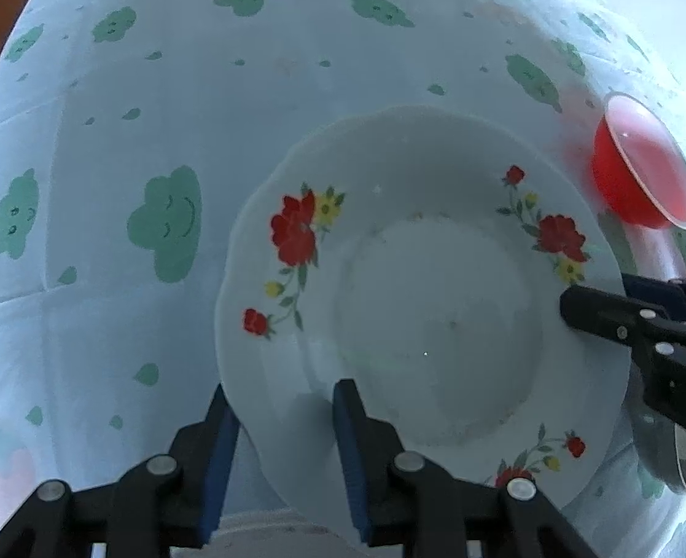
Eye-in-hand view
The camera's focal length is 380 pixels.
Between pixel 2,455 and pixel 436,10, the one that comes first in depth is pixel 2,455.
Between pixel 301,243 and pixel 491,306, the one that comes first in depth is pixel 301,243.
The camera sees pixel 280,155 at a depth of 20.8 cm.
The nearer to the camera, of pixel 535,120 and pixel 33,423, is pixel 33,423.
